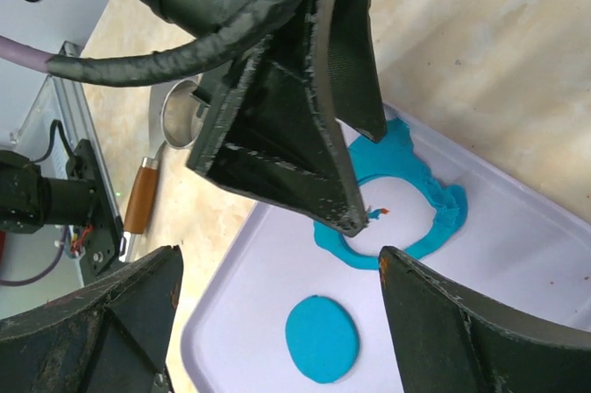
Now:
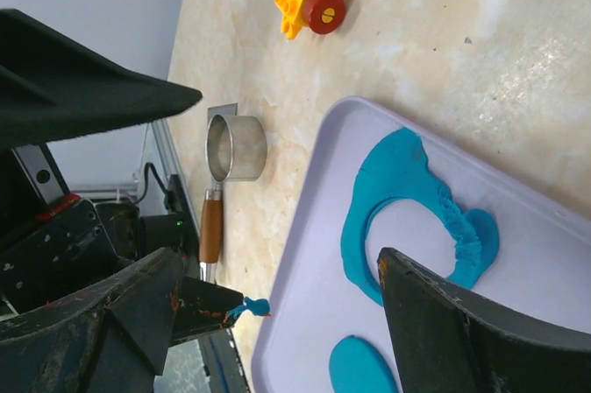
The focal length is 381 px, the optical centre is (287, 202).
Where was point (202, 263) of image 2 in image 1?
[127, 234]
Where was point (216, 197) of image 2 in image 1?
[153, 166]
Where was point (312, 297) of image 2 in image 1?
[272, 264]
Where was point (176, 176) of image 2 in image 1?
[88, 141]
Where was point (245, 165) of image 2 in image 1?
hidden
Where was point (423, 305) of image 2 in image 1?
on the gripper
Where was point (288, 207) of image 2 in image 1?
hidden
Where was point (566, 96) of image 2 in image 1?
[526, 113]
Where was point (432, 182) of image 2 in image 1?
[417, 164]
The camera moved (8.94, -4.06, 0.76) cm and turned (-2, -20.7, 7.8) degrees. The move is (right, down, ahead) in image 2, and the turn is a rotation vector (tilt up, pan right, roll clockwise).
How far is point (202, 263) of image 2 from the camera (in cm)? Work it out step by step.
Match in image 1: (127, 234)
Lens distortion: small
With the camera's turn undone = (127, 234) rotated by (2, 20.7, -7.8) degrees = (277, 229)
Parallax in x = 277 - 202 = 75 px
Pixels from centre = 277 - 287 = -10 px
Depth = (focal length * move right - pixels from centre * move ahead) / parallax = (381 * 8.94 - (-10) * 0.76) / 75 = (3406.14 - (-7.6)) / 75 = 3413.74 / 75 = 45.5 cm
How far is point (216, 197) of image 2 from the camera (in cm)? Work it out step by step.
Match in image 1: (153, 166)
Lens distortion: small
With the camera's turn undone = (153, 166) rotated by (2, 20.7, -7.8) degrees = (291, 163)
Parallax in x = 291 - 216 = 75 px
Pixels from centre = 291 - 287 = 4 px
Depth = (focal length * move right - pixels from centre * move ahead) / parallax = (381 * 8.94 - 4 * 0.76) / 75 = (3406.14 - 3.04) / 75 = 3403.1 / 75 = 45.4 cm
